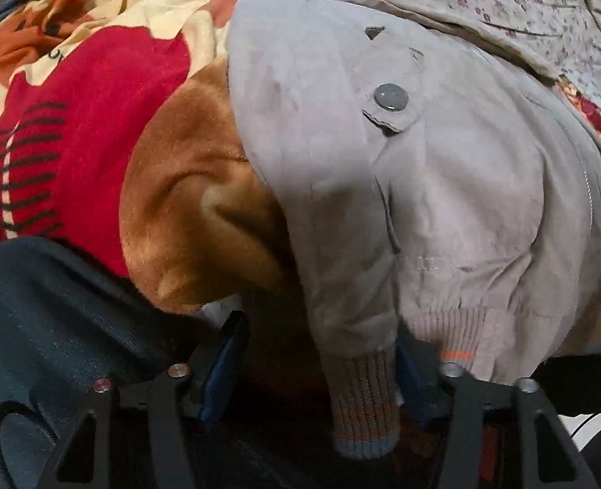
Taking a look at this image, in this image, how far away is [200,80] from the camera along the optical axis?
0.099m

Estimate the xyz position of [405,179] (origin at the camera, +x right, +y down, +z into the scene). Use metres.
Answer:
(0.044, -0.027, 0.108)

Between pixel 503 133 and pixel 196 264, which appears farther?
pixel 503 133

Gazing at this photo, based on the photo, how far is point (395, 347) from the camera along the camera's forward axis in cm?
8.7

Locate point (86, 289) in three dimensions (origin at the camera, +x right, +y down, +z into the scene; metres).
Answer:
(-0.104, 0.021, 0.103)

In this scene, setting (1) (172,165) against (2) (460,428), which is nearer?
(2) (460,428)

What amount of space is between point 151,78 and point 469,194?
0.163 meters

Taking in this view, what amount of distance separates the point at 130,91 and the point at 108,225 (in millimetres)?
67

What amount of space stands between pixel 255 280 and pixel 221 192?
3.3 centimetres

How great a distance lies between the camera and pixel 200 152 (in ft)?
0.309

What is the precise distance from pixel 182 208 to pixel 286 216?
36 millimetres

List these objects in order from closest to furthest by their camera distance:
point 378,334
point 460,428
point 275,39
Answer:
point 460,428
point 378,334
point 275,39

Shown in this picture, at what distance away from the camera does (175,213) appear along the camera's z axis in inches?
3.50

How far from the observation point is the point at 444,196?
109 millimetres

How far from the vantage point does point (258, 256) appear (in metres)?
0.093

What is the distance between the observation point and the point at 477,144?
11.6 cm

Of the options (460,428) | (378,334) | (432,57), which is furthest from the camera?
(432,57)

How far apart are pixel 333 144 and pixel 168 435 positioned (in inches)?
3.96

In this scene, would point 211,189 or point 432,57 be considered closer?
point 211,189

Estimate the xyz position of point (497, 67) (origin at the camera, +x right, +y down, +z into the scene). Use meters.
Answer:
(0.177, -0.164, 0.165)

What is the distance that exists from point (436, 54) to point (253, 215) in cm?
17.2

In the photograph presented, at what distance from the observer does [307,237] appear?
9.0cm

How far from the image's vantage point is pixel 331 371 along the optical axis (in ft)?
0.281
